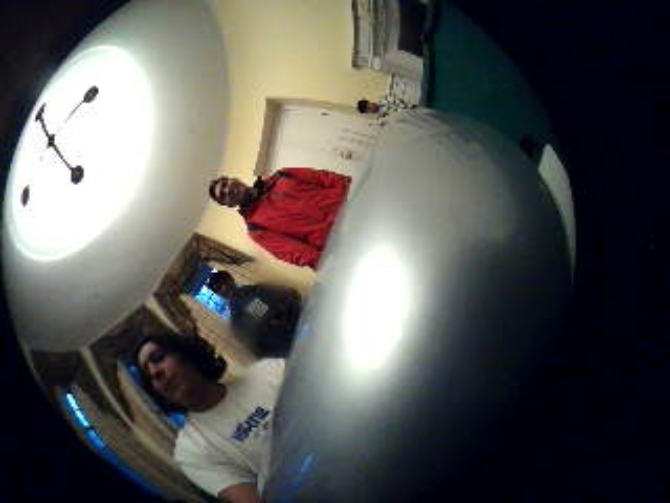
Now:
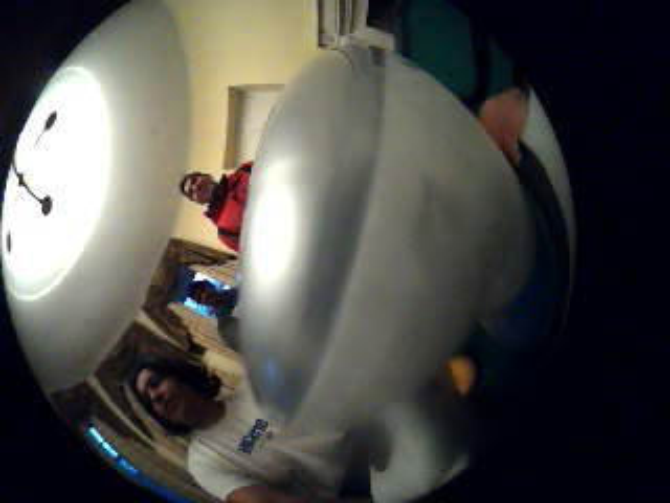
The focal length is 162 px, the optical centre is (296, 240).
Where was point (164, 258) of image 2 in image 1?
[184, 250]
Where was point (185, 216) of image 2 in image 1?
[212, 215]
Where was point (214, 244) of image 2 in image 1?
[237, 244]
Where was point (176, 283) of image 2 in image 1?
[192, 277]
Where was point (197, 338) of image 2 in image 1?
[203, 333]
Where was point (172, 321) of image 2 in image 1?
[181, 312]
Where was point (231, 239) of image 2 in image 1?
[257, 234]
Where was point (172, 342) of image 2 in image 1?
[177, 332]
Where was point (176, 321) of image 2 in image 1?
[185, 313]
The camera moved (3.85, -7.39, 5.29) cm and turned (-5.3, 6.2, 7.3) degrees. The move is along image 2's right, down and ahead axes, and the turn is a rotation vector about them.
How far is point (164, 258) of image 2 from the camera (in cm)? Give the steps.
Same point in image 1: (184, 250)
Lens distortion: too large to triangulate
Depth by eye ~ 238.7 cm
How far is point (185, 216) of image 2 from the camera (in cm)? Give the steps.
Same point in image 1: (212, 215)
Lens distortion: too large to triangulate
Depth by eye ~ 258.4 cm
